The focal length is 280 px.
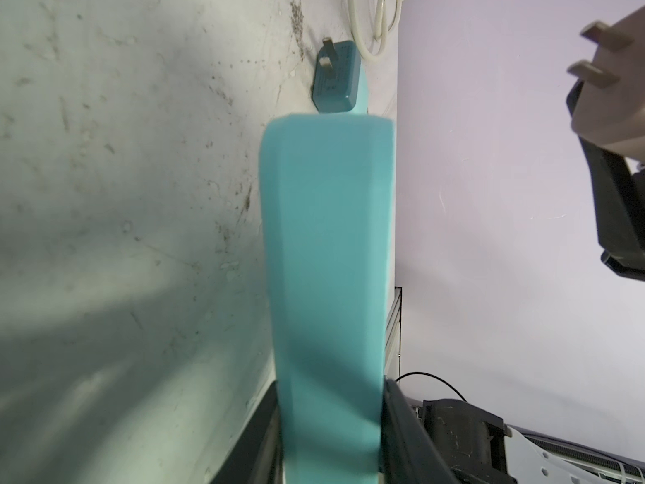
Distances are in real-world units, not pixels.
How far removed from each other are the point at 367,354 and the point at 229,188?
88 millimetres

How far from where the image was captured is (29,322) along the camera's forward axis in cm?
6.7

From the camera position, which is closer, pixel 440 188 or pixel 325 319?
pixel 325 319

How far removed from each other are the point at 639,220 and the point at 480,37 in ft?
1.568

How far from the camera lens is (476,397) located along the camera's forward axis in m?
0.644

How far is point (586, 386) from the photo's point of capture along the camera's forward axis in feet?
1.816

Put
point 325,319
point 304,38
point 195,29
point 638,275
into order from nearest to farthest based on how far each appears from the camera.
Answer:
point 325,319
point 195,29
point 638,275
point 304,38

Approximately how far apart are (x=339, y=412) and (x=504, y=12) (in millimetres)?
611

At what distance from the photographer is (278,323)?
71mm

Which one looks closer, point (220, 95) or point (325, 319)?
point (325, 319)

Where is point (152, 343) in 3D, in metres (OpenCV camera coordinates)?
(-0.056, 0.031, 0.095)

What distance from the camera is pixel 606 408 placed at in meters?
0.554

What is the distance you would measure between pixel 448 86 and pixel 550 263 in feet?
1.201

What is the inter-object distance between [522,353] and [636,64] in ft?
2.153

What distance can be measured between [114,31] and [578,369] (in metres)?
0.808

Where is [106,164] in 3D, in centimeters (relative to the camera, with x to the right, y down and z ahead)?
(-5.9, -2.0, 7.9)

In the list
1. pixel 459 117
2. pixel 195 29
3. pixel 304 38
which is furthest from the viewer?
pixel 459 117

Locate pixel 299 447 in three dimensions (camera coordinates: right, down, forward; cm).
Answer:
(-0.6, 5.4, 7.9)

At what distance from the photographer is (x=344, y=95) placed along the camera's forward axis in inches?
6.98

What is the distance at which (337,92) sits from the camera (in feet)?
0.587

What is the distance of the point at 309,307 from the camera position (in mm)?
67

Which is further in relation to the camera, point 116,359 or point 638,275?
point 638,275

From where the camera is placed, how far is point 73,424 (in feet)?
0.251
